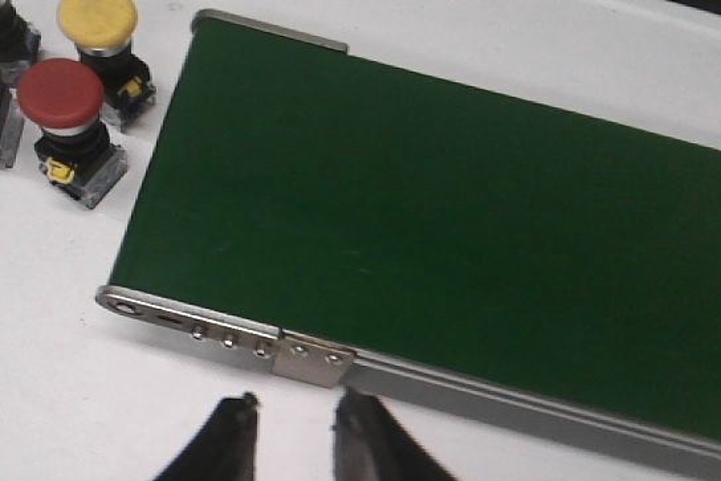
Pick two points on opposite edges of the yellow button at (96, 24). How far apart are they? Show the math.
Actual size ≈ 3.6 cm
Edges: (58, 24), (135, 24)
Apparent size = 135 − 58 = 77 px
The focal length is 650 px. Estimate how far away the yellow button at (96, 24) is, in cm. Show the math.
Distance from the camera = focal length × actual size ÷ apparent size = 650 × 3.6 ÷ 77 = 30.4 cm
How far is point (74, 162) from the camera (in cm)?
33.5
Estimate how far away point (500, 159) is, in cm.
32.5
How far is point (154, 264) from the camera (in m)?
0.29
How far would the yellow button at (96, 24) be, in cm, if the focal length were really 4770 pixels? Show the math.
Distance from the camera = focal length × actual size ÷ apparent size = 4770 × 3.6 ÷ 77 = 223.0 cm
